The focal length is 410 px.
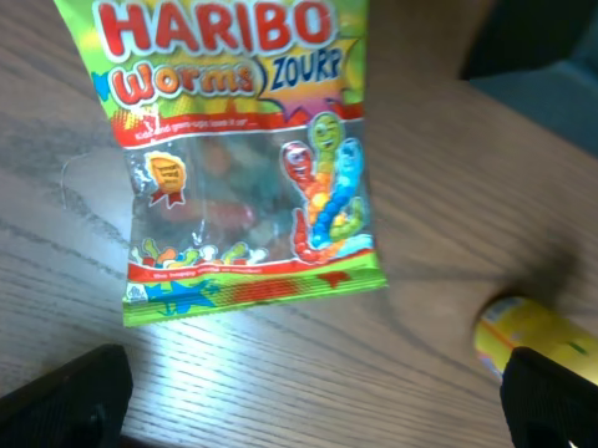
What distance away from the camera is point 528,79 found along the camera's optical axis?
0.592 ft

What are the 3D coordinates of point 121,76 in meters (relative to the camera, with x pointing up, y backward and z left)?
(0.063, -0.173, 0.075)

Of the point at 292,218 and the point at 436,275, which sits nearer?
the point at 292,218

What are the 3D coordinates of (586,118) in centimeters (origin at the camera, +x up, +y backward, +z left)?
(5.2, -19.3, -14.2)

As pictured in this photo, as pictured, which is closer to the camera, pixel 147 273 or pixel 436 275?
pixel 147 273

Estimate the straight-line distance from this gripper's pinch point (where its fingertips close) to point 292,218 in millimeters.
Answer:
118

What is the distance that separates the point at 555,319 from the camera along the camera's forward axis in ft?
0.764

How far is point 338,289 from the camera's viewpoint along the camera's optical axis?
0.230 m

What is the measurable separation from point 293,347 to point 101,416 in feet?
0.594

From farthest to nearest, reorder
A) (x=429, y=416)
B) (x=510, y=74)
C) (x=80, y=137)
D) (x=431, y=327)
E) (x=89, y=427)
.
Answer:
(x=429, y=416)
(x=431, y=327)
(x=80, y=137)
(x=510, y=74)
(x=89, y=427)

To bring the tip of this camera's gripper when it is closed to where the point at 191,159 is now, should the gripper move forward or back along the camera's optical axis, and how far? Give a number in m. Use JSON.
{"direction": "forward", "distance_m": 0.093}

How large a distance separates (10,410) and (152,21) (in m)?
0.160

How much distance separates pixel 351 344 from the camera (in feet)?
0.867

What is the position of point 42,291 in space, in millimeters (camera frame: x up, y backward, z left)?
(-37, -226, 141)

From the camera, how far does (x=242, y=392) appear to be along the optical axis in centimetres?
26.2

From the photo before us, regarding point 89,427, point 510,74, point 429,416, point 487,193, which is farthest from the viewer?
point 429,416

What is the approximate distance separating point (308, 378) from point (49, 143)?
0.204m

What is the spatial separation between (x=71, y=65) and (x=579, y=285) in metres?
0.344

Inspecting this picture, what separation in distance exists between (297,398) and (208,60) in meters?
0.213

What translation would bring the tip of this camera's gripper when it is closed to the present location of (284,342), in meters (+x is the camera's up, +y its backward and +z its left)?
(-0.041, -0.161, 0.011)

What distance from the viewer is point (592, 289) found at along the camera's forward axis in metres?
0.283

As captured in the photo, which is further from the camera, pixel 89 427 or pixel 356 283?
pixel 356 283

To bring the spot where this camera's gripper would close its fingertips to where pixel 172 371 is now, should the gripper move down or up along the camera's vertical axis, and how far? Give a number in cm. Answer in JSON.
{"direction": "down", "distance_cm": 5.7}

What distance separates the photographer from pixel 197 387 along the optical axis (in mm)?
256

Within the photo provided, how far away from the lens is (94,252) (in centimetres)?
22.4

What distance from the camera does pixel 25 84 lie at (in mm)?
198

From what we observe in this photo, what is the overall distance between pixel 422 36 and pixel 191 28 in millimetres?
124
